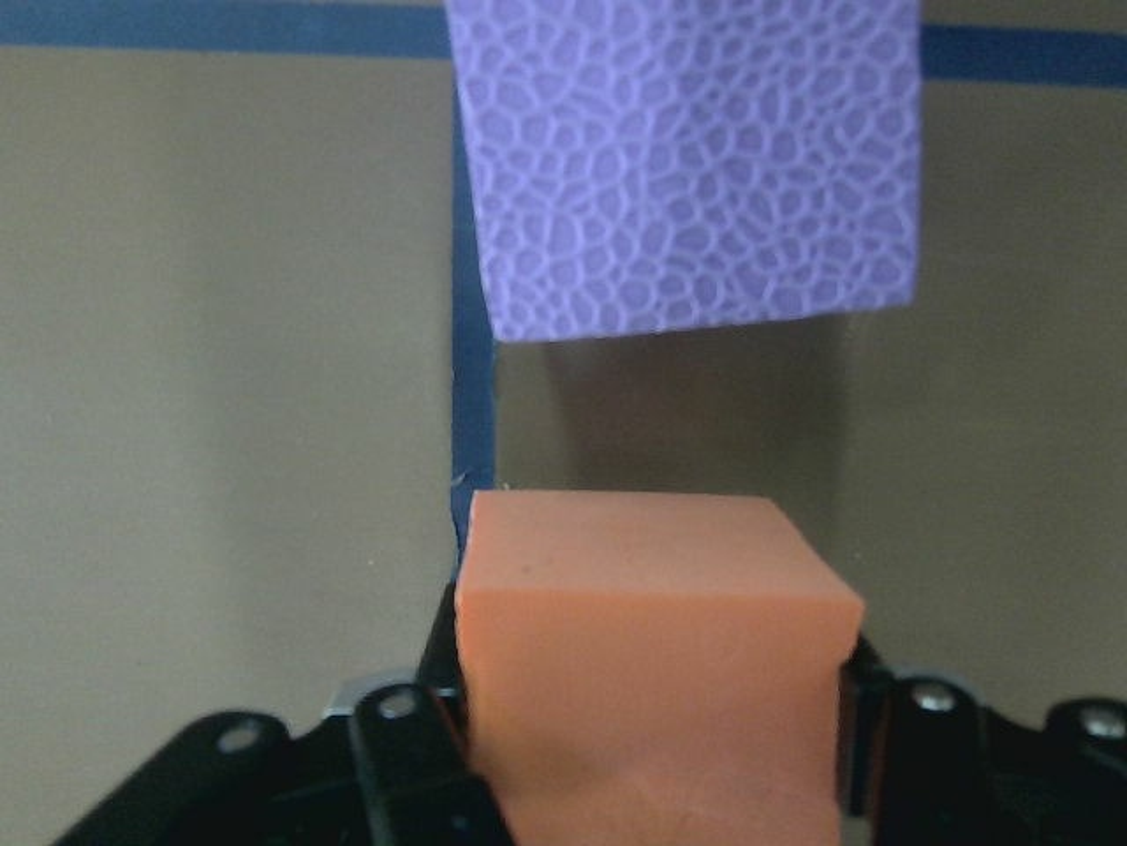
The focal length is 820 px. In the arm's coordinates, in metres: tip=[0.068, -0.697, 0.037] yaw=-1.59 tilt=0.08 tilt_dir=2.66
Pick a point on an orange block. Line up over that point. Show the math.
Orange block: at (655, 642)
Where the gripper would land: (637, 620)
Error right in the picture ≈ 0.003 m
Error up in the picture ≈ 0.015 m (measured in the arm's xy plane; from this camera angle, the point appears below the landing spot)
Picture right, in the arm's axes = (cos(yaw), sin(yaw)) = (cos(-1.59), sin(-1.59)) = (-0.019, -1.000)
Picture up, in the arm's axes = (-sin(yaw), cos(yaw)) = (1.000, -0.019)
Move = error right × picture right + error up × picture up = 0.003 × (-0.019, -1.000) + 0.015 × (1.000, -0.019) = (0.015, -0.003) m
New position = tip + move = (0.068, -0.697) + (0.015, -0.003) = (0.083, -0.700) m
Length of the move = √(0.015² + (-0.003)²) = 0.015 m
Lined up before the move (within 0.02 m)? 0.015 < 0.02, so yes
